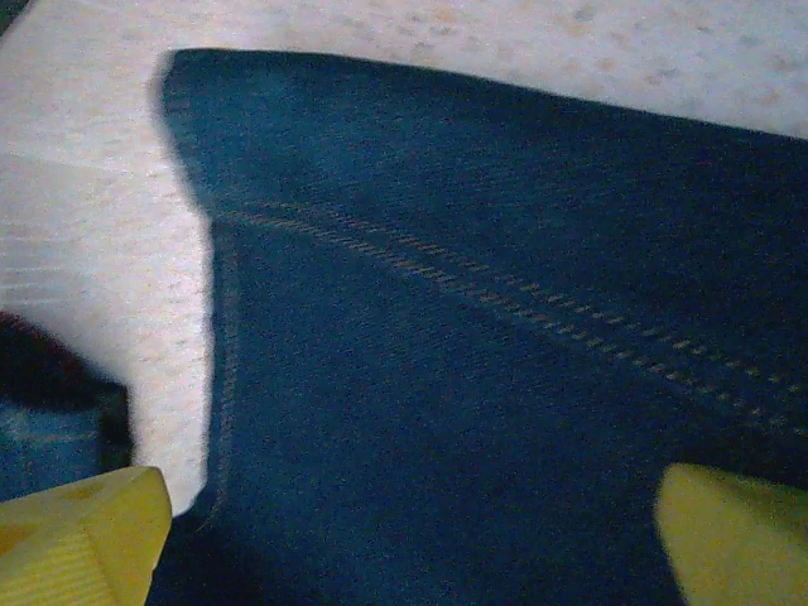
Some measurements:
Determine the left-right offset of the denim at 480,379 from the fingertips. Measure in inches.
0.6 inches to the right
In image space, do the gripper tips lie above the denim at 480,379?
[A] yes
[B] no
B
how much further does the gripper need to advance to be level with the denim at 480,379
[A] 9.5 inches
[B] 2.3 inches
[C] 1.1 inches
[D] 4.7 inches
C
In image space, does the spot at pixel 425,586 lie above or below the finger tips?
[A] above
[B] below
B
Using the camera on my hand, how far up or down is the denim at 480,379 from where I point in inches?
0.2 inches up
